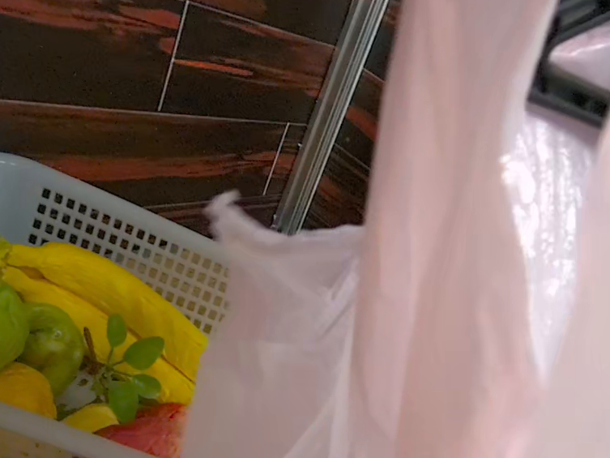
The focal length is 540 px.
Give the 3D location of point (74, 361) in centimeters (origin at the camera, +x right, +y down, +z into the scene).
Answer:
(-16.1, 9.3, 42.9)

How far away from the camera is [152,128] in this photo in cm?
65.4

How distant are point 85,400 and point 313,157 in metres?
0.51

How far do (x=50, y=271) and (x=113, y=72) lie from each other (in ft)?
0.67

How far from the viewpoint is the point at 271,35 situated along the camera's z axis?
71.3 centimetres

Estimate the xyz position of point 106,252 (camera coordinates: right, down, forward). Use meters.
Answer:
(-0.177, 0.026, 0.561)

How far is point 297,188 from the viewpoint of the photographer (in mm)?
889

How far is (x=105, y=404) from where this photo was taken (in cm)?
41.5

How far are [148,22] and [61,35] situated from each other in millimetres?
82

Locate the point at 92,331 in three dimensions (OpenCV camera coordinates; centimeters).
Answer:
(-16.4, 8.0, 47.4)

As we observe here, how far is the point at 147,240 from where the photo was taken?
0.55m

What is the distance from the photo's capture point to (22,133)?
55.4cm

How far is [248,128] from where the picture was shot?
0.76 m

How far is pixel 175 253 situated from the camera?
0.55m

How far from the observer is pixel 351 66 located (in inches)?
32.17

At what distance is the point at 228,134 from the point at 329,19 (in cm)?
19.8
